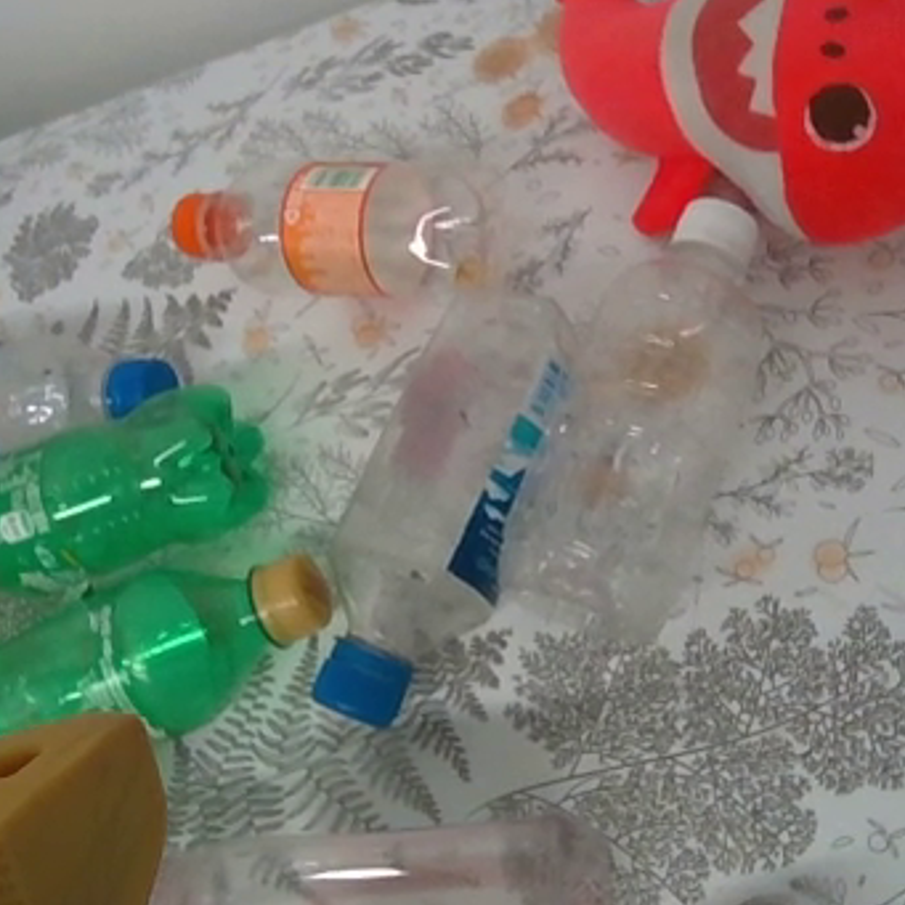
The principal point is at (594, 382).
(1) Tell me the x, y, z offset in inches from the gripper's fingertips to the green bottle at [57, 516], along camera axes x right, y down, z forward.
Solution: (-8.2, 0.7, 12.0)
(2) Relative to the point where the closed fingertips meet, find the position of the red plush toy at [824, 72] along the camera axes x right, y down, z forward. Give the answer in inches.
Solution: (3.1, -5.5, 10.4)
